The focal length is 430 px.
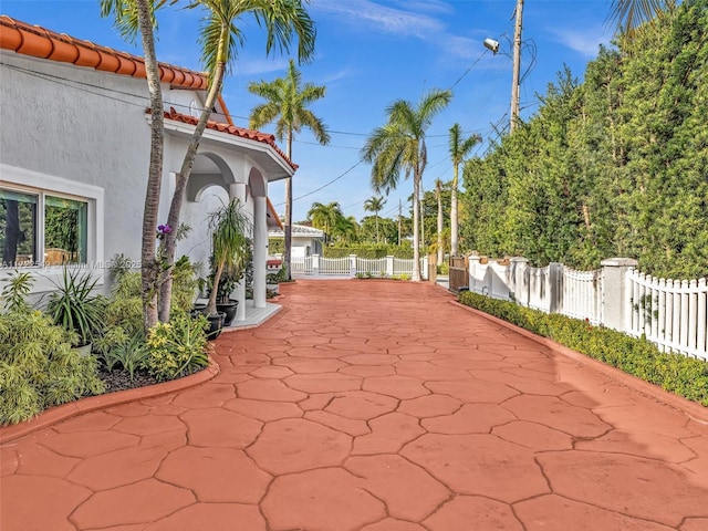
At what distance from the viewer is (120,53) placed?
652cm

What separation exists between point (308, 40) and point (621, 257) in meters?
6.37

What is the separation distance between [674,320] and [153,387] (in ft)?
22.1

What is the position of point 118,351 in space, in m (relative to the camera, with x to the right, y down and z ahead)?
(-2.90, 1.06, 5.26)

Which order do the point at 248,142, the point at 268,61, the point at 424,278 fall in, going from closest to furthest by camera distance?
the point at 268,61 → the point at 248,142 → the point at 424,278

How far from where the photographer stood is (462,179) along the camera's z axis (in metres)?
18.1

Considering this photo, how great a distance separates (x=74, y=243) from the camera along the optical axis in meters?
6.23

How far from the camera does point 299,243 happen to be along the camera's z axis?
121 feet

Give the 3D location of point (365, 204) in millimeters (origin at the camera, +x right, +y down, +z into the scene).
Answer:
(2064, -10908, 75812)

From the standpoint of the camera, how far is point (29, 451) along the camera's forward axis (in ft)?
11.3

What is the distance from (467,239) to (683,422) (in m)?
14.1

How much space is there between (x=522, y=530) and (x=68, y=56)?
671cm

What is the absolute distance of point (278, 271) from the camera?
75.0 feet

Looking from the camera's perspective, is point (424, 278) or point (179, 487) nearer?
point (179, 487)

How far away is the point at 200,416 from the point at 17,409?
1550 millimetres

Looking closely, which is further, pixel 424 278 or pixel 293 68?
pixel 424 278

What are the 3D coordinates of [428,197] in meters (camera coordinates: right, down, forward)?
(9.37, -8.53, 53.53)

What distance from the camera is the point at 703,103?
572 cm

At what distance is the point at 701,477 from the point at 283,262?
2173cm

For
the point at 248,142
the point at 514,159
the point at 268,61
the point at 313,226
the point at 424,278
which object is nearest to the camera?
the point at 268,61

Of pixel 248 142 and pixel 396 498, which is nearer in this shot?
pixel 396 498

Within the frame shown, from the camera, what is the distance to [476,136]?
70.3 feet

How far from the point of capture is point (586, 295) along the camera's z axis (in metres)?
8.27
